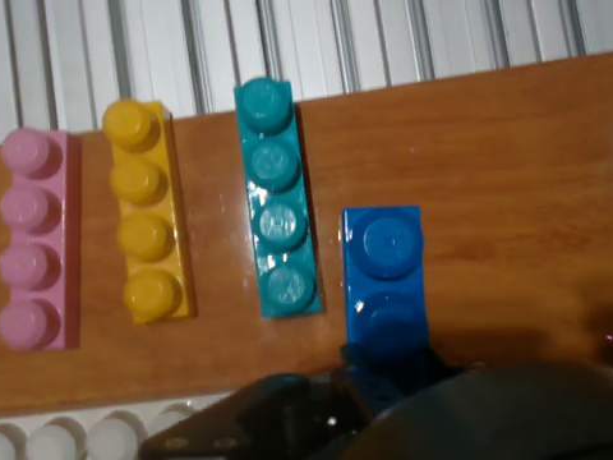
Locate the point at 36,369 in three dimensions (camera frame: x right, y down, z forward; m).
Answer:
(-0.157, 0.081, 0.335)

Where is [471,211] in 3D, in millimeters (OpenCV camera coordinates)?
(96, -11, 338)

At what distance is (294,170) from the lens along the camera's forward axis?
11.40 inches

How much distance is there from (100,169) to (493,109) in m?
0.236

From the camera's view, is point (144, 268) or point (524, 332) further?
point (524, 332)

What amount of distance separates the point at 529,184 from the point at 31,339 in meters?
0.288

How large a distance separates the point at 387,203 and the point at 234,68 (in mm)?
124

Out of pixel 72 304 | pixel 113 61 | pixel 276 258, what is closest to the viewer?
pixel 276 258

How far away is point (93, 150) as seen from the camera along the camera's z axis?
0.345 metres

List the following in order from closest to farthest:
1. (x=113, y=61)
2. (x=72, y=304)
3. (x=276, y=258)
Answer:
1. (x=276, y=258)
2. (x=72, y=304)
3. (x=113, y=61)

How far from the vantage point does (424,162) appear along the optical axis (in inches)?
13.42

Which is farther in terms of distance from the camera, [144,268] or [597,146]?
[597,146]

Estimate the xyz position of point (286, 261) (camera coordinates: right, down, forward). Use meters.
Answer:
(-0.010, 0.016, 0.287)

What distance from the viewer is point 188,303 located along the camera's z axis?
322 millimetres

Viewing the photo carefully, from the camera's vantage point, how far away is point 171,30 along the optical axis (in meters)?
0.352

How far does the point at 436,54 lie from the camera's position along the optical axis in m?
0.349

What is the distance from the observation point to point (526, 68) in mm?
345

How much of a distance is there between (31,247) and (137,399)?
10.3 centimetres

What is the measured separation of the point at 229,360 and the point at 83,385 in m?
0.086

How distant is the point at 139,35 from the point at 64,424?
22.8 centimetres

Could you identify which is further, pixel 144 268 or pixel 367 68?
pixel 367 68

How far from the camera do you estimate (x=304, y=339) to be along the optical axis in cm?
33.4

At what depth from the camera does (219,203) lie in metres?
0.341
